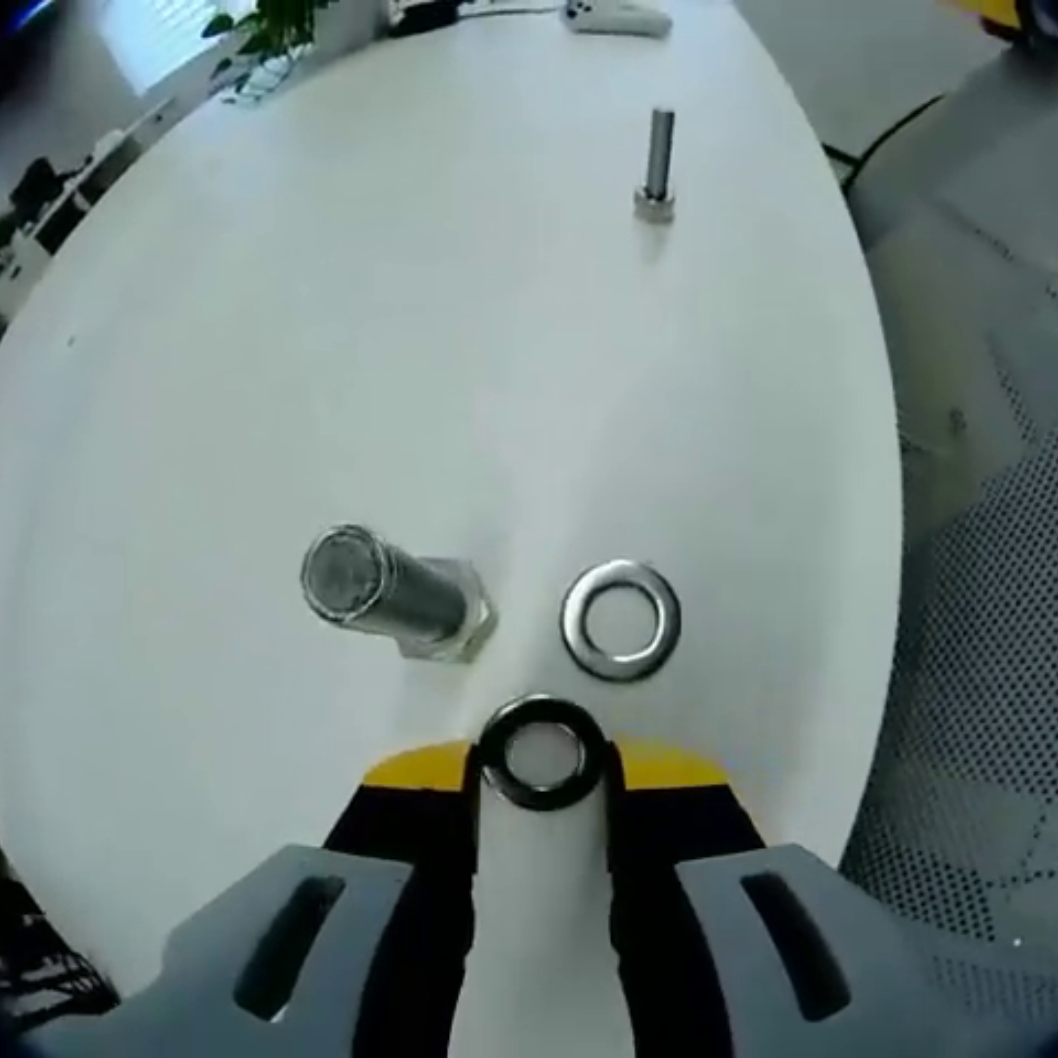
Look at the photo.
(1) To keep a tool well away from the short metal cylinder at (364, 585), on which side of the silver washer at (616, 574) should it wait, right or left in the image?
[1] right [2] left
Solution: 1
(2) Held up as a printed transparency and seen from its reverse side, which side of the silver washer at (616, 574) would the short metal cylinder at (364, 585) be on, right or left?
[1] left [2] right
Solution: 2
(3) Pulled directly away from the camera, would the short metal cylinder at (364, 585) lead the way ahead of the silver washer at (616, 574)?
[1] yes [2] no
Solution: 2
